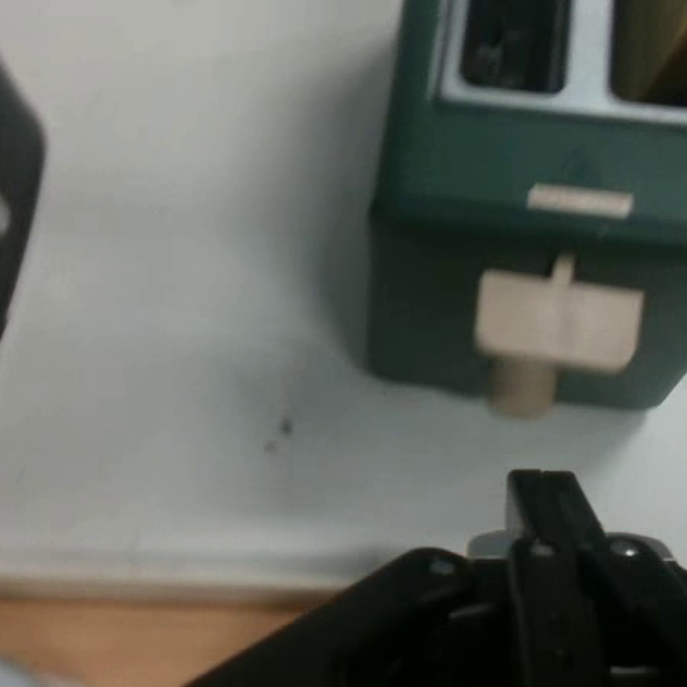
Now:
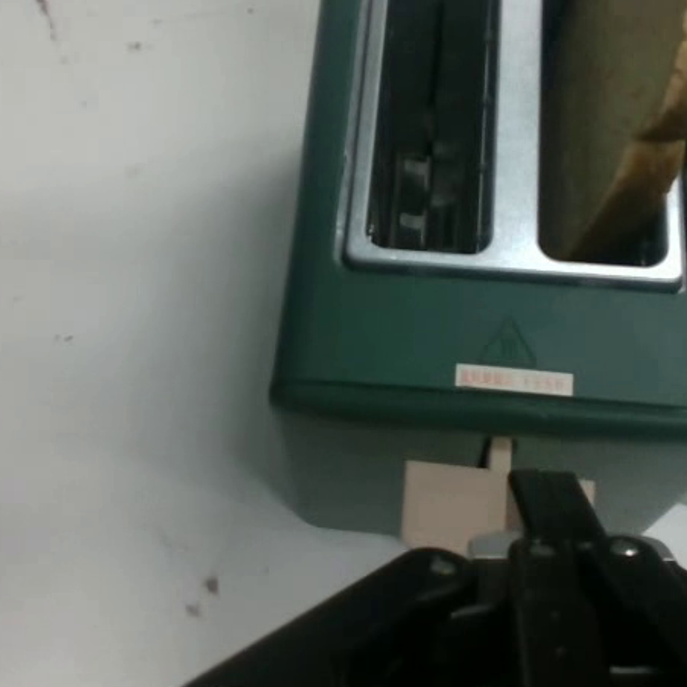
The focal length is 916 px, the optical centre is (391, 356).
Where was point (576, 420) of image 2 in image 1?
[631, 239]
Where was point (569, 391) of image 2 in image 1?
[627, 212]
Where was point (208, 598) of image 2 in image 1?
[283, 438]
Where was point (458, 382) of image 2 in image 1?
[532, 203]
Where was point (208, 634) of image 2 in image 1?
[284, 464]
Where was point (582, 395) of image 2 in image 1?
[638, 216]
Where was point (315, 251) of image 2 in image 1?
[412, 89]
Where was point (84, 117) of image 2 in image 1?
[176, 12]
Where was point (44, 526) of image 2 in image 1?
[140, 367]
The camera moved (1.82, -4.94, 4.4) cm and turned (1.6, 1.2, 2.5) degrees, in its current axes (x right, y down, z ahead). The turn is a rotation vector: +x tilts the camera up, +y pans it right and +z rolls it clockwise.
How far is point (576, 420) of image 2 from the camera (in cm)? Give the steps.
Same point in image 1: (631, 239)
Lens distortion: small
Without the rotation = (631, 239) rotated by (-1.6, -1.2, -2.5) degrees = (605, 256)
Shift in y = 256 - 420 = -164 px
Pixels from centre = 256 - 356 = -100 px
Depth = (focal length * move down - pixels from centre * move ahead) / shift = (916 * (-4.94) - (-100) * 4.4) / (-164) = (-4525.04 - (-440)) / (-164) = -4085.04 / (-164) = 24.9 cm
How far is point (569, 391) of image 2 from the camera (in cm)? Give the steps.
Same point in image 1: (627, 212)
Lens distortion: small
Without the rotation = (627, 212) rotated by (-1.6, -1.2, -2.5) degrees = (600, 229)
Shift in y = 229 - 391 = -162 px
Pixels from centre = 229 - 356 = -127 px
Depth = (focal length * move down - pixels from centre * move ahead) / shift = (916 * (-4.94) - (-127) * 4.4) / (-162) = (-4525.04 - (-558.8)) / (-162) = -3966.24 / (-162) = 24.5 cm
